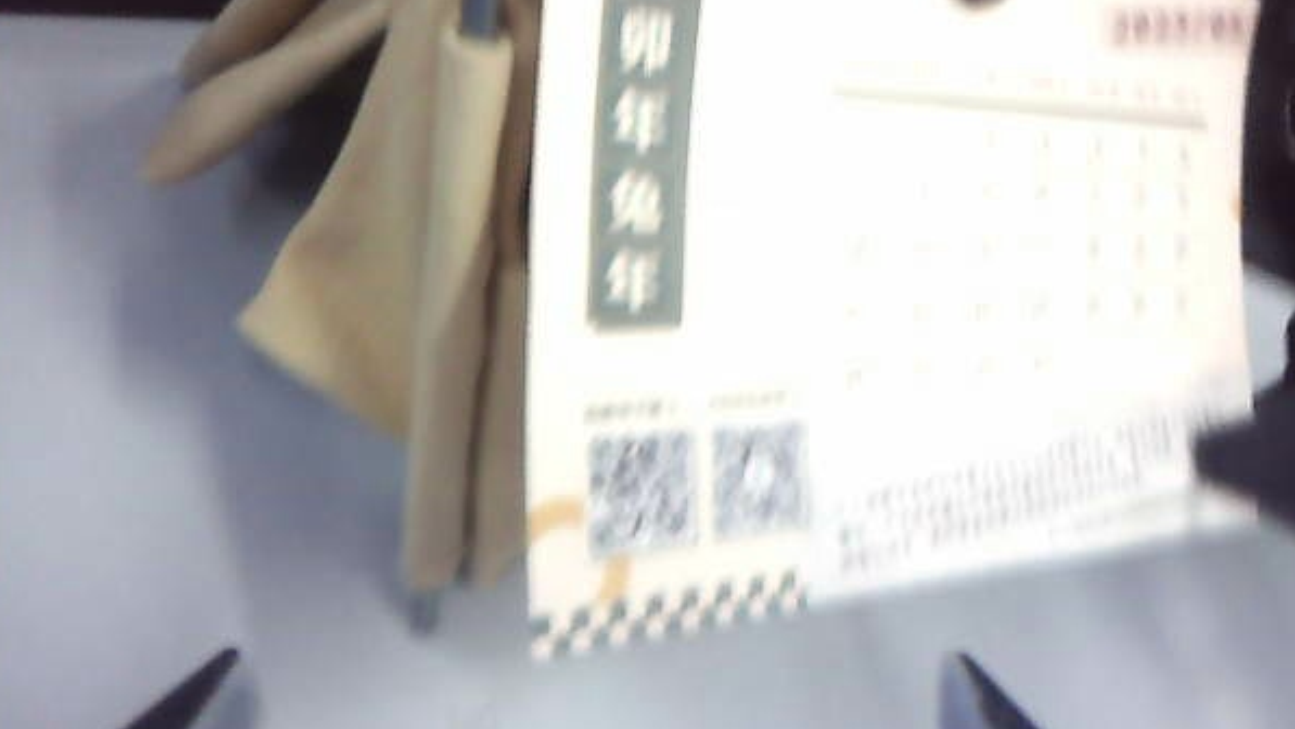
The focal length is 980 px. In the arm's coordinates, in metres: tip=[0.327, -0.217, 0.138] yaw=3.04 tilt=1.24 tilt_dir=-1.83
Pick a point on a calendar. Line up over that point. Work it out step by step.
Calendar: at (890, 300)
Where the gripper would land: below the image
Gap right in the image ≈ 0.056 m
Gap up in the image ≈ 0.078 m
Image right, in the arm's axes = (cos(yaw), sin(yaw)) = (cos(3.04), sin(3.04)) = (-0.995, 0.101)
Image up, in the arm's axes = (-sin(yaw), cos(yaw)) = (-0.101, -0.995)
Move = gap right × image right + gap up × image up = 0.056 × (-0.995, 0.101) + 0.078 × (-0.101, -0.995) = (-0.064, -0.072) m
Goal = tip + move = (0.327, -0.217) + (-0.064, -0.072) = (0.263, -0.289) m
Length of the move = √((-0.064)² + (-0.072)²) = 0.096 m
Lined up before moving (within 0.02 m)? 0.096 ≥ 0.02, so no
